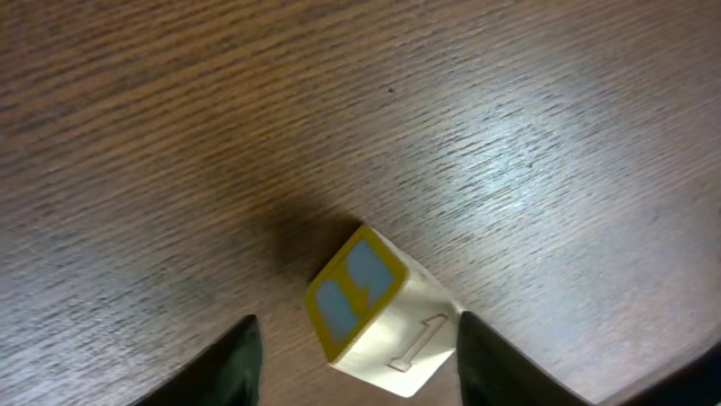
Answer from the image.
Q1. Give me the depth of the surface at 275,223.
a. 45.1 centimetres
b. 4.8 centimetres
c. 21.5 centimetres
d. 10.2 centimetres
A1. d

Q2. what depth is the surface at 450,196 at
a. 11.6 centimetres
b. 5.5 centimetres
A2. a

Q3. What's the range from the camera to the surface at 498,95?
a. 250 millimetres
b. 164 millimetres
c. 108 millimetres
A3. c

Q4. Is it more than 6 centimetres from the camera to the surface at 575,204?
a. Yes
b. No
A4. a

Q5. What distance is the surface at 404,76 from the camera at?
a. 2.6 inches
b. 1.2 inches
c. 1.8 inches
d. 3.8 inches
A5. d

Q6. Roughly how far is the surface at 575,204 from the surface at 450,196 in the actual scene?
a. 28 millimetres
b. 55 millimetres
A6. b

